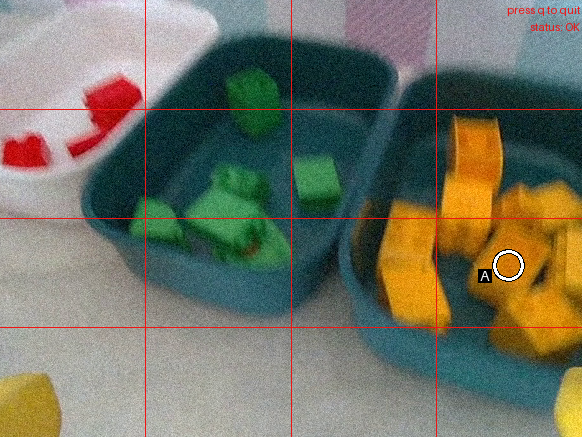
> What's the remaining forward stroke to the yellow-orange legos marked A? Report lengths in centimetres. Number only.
19
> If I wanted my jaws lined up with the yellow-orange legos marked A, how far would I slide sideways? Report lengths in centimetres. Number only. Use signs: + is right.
13
